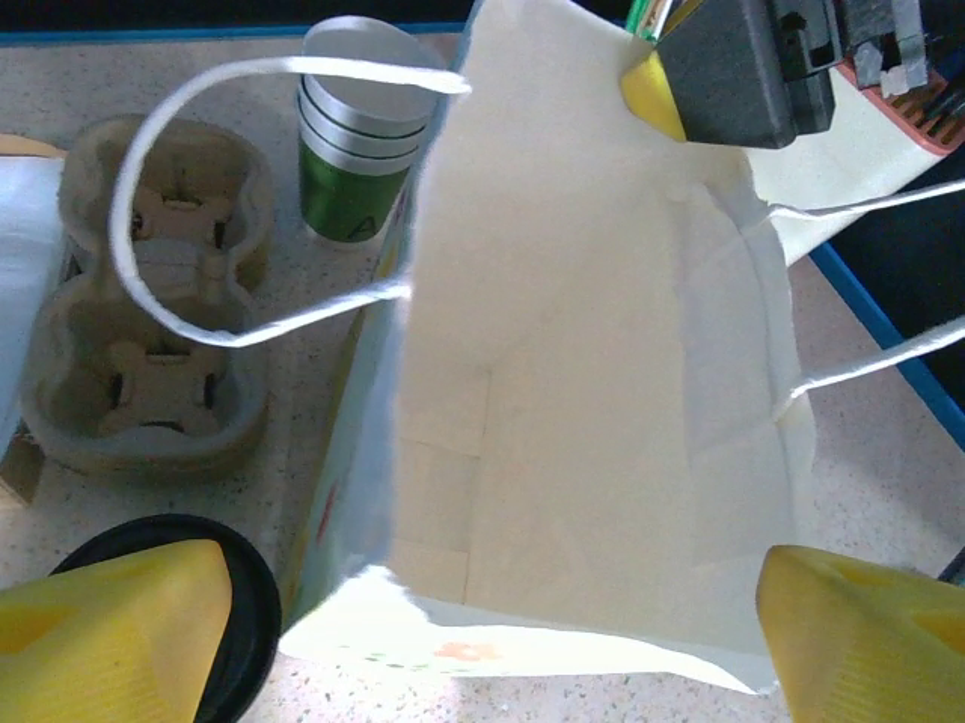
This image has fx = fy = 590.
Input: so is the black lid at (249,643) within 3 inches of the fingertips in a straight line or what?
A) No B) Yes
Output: A
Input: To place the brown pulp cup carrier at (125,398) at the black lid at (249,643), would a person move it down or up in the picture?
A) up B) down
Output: B
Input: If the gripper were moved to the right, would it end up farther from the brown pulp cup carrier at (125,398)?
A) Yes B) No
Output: A
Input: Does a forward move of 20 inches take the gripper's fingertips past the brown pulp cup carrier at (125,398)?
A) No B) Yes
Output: B
